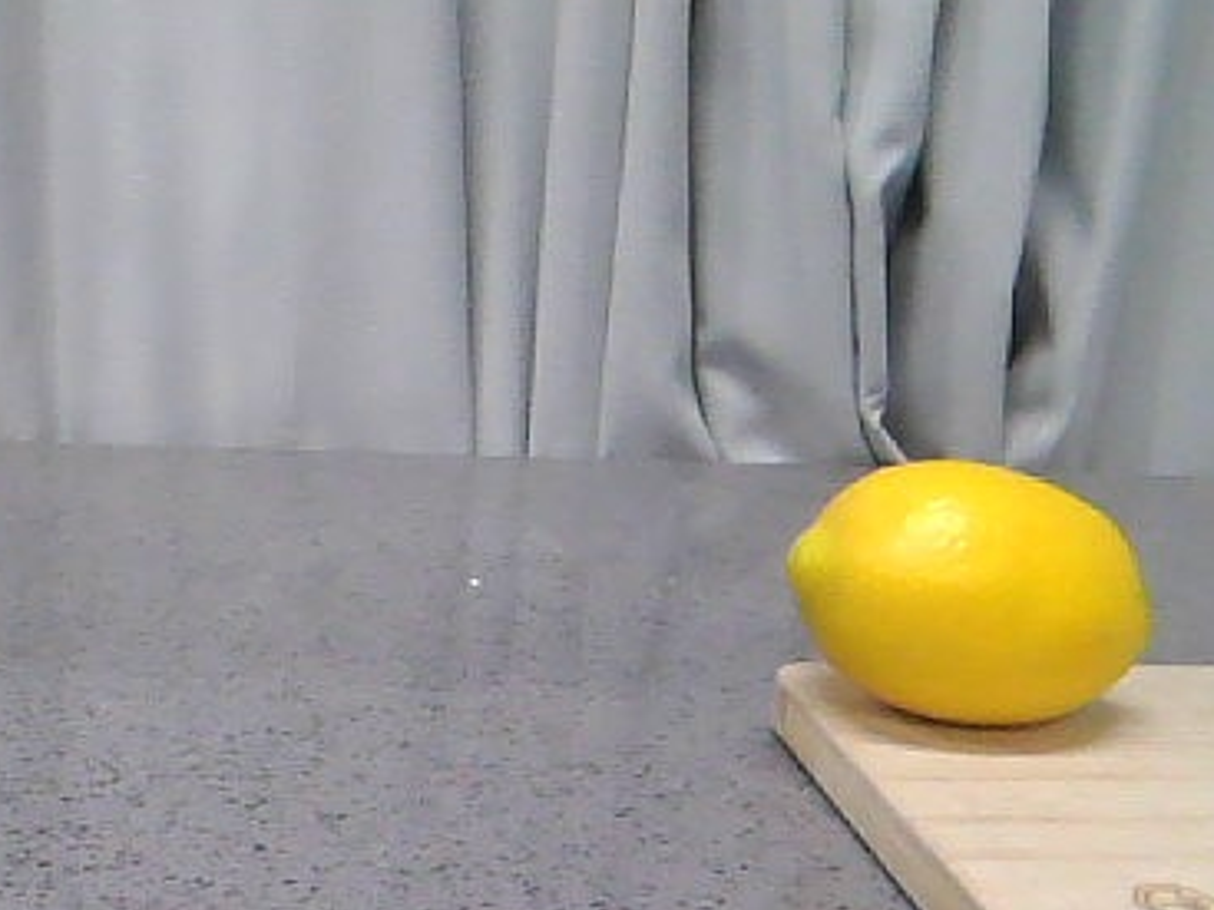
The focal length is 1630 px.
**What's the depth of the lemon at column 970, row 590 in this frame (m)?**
0.380 m

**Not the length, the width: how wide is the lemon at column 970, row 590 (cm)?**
8.2 cm

